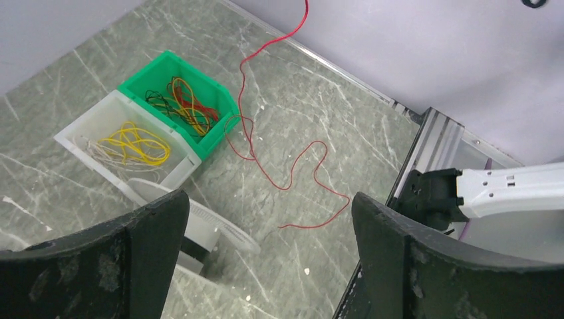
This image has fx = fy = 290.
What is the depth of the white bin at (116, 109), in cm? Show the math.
Physical size ≈ 18.6 cm
Opposite edges: (85, 113), (179, 185)
Size in pixels = √((179 − 85)² + (185 − 113)²) = 118 px
Depth = focal length × physical size ÷ size in pixels = 290 × 18.6 ÷ 118 = 45.7 cm
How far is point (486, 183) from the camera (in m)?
0.403
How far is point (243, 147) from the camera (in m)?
0.564
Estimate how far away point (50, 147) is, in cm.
49.7
